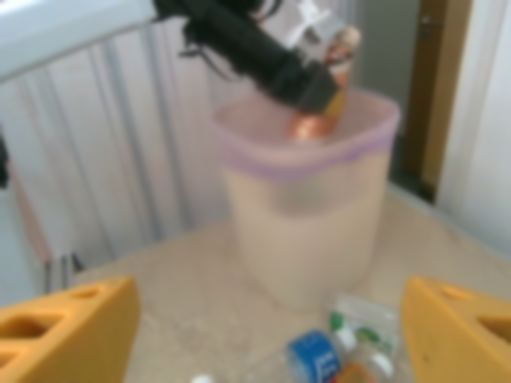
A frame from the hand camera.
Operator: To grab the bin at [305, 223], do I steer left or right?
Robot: The answer is right.
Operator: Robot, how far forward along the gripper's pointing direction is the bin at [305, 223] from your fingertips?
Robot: 32.2 centimeters.
